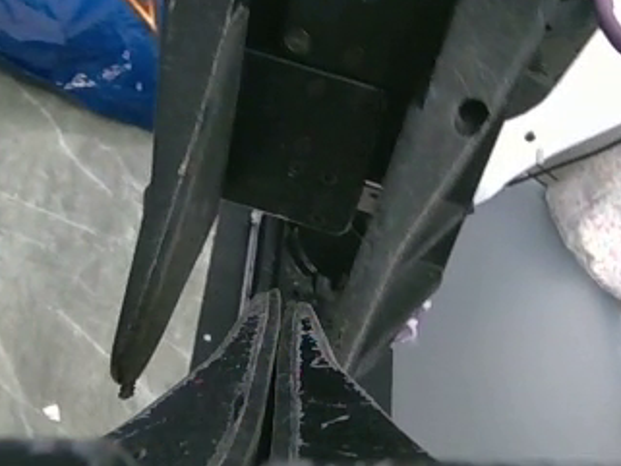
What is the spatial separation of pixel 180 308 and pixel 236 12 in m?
0.33

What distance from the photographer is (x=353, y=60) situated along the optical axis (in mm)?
194

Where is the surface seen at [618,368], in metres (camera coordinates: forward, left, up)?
(0.817, -0.334, -0.147)

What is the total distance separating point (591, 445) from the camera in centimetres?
70.7

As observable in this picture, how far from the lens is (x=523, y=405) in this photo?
2.185ft

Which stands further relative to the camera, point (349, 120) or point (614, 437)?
point (614, 437)

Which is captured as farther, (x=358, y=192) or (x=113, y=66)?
(x=113, y=66)

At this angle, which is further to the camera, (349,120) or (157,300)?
(349,120)

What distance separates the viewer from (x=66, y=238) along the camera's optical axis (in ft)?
1.47

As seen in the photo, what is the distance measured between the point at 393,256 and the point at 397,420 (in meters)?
0.41

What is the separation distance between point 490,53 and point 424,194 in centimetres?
3.4

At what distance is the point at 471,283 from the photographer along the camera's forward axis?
706 millimetres

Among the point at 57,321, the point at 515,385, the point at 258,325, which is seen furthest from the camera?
the point at 515,385

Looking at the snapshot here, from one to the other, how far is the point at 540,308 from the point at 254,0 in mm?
640

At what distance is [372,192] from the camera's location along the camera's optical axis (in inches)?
8.59

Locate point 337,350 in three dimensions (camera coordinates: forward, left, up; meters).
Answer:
(0.159, -0.006, -0.025)

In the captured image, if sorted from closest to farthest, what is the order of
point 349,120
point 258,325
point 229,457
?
point 229,457
point 258,325
point 349,120

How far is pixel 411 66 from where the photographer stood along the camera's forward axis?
0.19 meters

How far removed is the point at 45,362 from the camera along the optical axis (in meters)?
0.40

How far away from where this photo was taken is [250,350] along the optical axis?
0.11m

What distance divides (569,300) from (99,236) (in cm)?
54.8

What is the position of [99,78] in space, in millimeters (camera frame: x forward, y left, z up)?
(486, 135, 99)

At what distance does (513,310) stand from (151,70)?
1.373 ft
